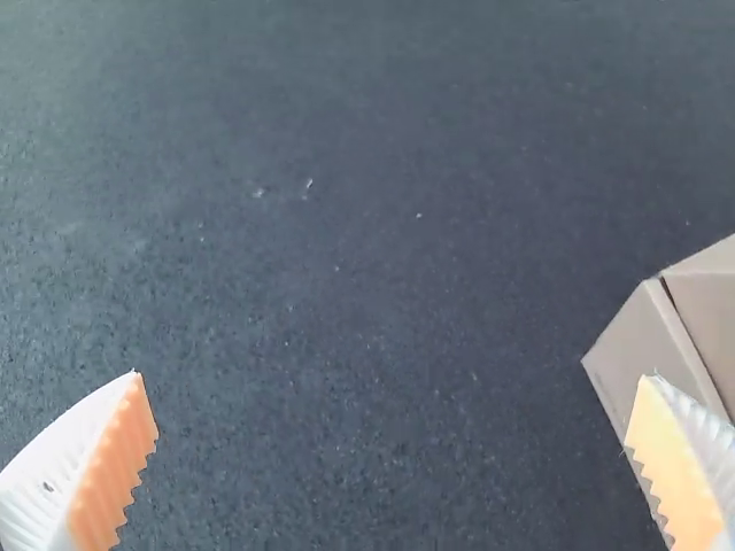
Find the box. Give the pixel, then the depth in centimeters. Answer: x=671, y=320, 18.2 cm
Measure how far the spot at x=381, y=176 and the spot at x=134, y=144 are from each other. (Unit: centimeters) Number only. Answer: 14.3
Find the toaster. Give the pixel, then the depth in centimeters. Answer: Not in frame.
Find the depth of the spot at x=536, y=299. (Unit: centimeters) Number only. Answer: 28.0
